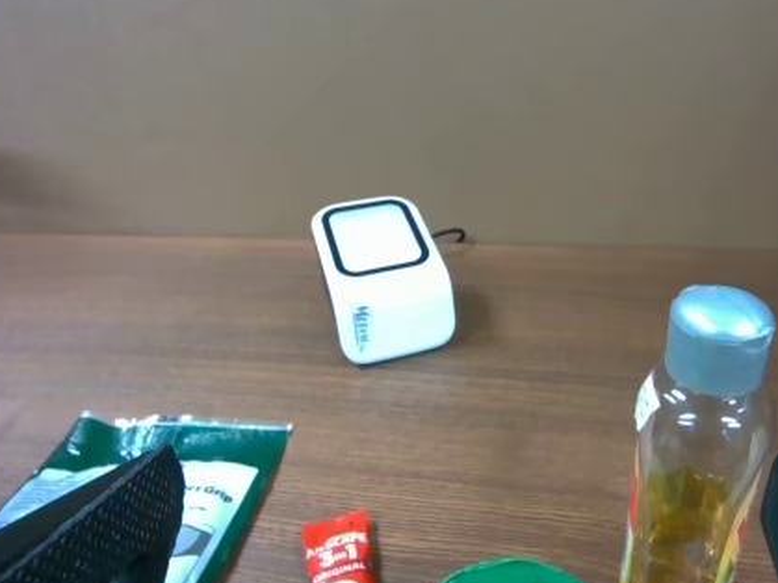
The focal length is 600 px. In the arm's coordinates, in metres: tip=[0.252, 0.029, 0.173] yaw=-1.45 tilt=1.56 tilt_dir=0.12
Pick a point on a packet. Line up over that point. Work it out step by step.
Packet: pixel (337, 541)
Where the gripper would land: below the image
Gap right in the image ~ -0.073 m
Gap up in the image ~ 0.136 m
Image right, in the arm's axes = (cos(yaw), sin(yaw)) = (cos(-1.45), sin(-1.45)) = (0.121, -0.993)
Image up, in the arm's axes = (-sin(yaw), cos(yaw)) = (0.993, 0.121)
Move = gap right * image right + gap up * image up = -0.073 * (0.121, -0.993) + 0.136 * (0.993, 0.121) = (0.126, 0.089) m
Target = tip + move = (0.252, 0.029) + (0.126, 0.089) = (0.378, 0.118) m
Distance to move = sqrt(0.126**2 + 0.089**2) = 0.154 m
Already lined up (within 0.02 m)? 0.154 >= 0.02, so no
